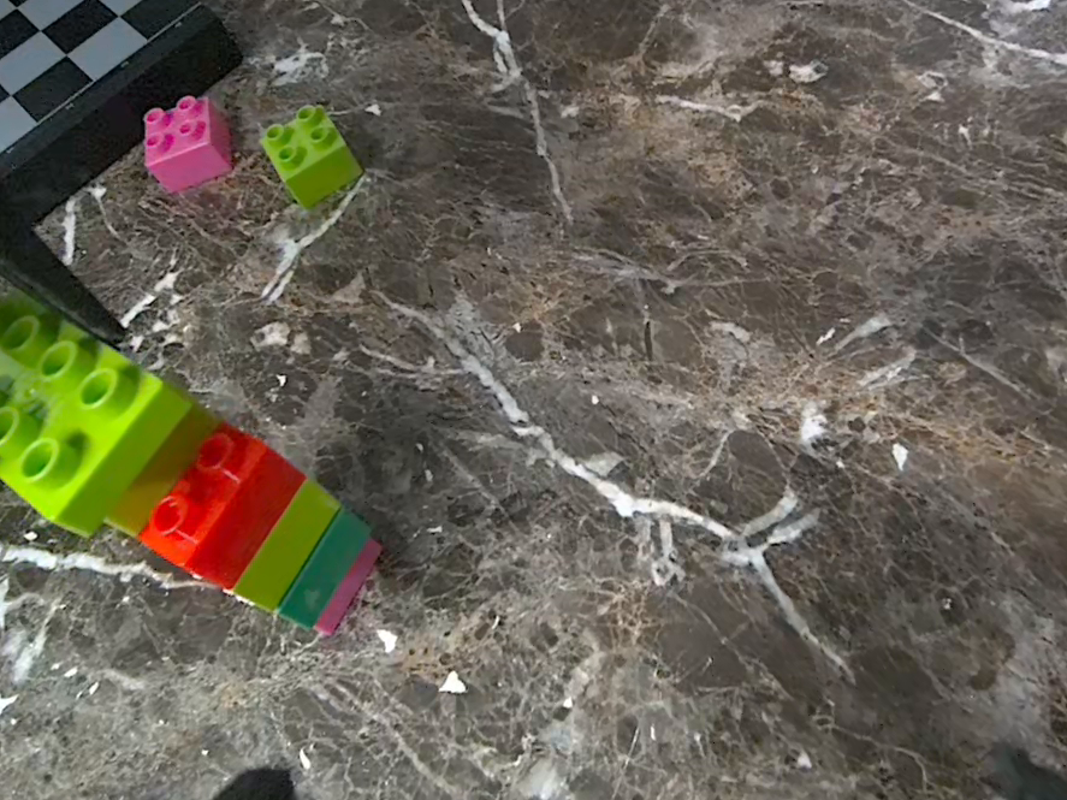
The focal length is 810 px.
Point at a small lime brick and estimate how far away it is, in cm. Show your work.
Location: (306, 149)
Opposite edges: (288, 121), (334, 194)
Size in the image = √((334 - 288)² + (194 - 121)²) = 86 px
Actual size ≈ 3.7 cm
Depth = focal length × actual size / size in the image = 810 × 3.7 / 86 = 34.8 cm
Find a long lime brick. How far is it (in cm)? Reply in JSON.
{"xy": [282, 555], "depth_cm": 21.7}
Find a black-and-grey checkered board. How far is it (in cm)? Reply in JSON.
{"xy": [34, 4], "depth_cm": 43.8}
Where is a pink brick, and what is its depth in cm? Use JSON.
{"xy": [362, 566], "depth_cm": 26.4}
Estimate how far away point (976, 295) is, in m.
0.302
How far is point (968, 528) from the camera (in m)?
0.262
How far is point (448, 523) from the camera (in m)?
0.289
